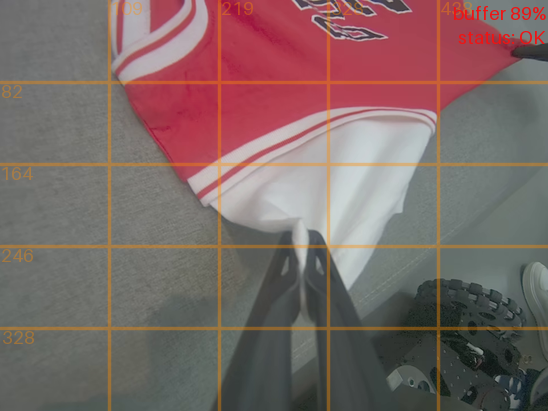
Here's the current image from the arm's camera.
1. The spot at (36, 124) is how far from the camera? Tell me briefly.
15 centimeters or so.
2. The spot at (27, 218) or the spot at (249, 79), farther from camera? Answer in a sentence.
The spot at (249, 79) is the farther one.
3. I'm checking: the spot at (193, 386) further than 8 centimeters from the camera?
Yes.
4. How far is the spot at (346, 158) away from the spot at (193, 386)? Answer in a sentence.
It comes to 14 centimeters.
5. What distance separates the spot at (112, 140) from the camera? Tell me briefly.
Depth: 16 centimeters.
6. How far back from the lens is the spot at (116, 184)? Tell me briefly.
Maybe 15 centimeters.
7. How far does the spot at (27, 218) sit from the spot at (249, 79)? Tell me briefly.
Best guess: 13 centimeters.
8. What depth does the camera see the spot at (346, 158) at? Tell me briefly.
Depth: 15 centimeters.
